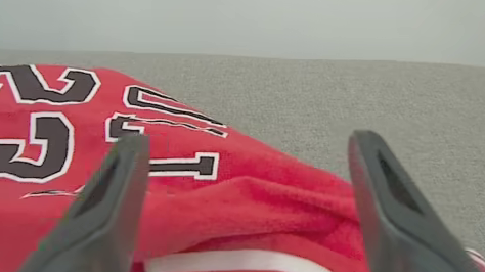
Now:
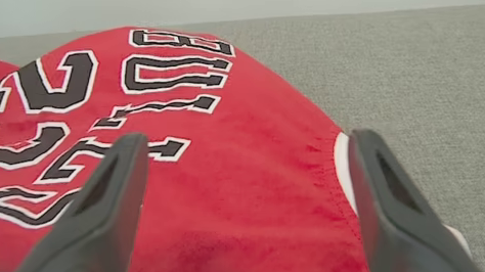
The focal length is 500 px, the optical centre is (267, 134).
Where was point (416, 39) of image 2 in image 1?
[329, 102]
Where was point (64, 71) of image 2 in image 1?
moved
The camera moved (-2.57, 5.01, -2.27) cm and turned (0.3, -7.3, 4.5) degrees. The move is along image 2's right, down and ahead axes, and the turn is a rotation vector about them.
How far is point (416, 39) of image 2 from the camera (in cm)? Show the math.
In image 1: (329, 102)
Lens distortion: small
Corrected for the turn = (329, 102) rotated by (-0.3, 7.3, -4.5) degrees = (392, 96)
Shift in y = 96 - 39 = 57 px
Pixels from centre = 96 - 134 = -38 px
Depth = (focal length * move down - pixels from centre * move ahead) / shift = (500 * 5.01 - (-38) * (-2.27)) / 57 = (2505 - 86.26) / 57 = 2418.74 / 57 = 42.4 cm
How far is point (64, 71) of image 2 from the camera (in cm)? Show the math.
In image 1: it moved, so can't triangulate
Depth: about 28.6 cm
